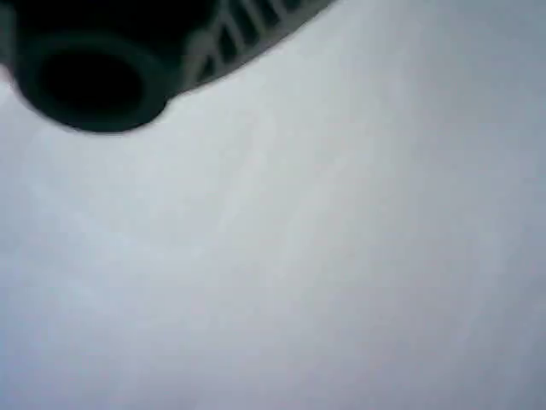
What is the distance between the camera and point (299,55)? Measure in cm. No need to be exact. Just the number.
21
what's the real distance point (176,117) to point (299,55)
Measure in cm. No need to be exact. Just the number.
8
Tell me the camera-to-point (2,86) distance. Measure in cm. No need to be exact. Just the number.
21
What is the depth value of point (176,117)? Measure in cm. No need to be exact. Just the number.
22
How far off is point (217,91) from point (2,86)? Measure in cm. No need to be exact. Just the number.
12
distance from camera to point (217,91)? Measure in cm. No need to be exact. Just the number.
21
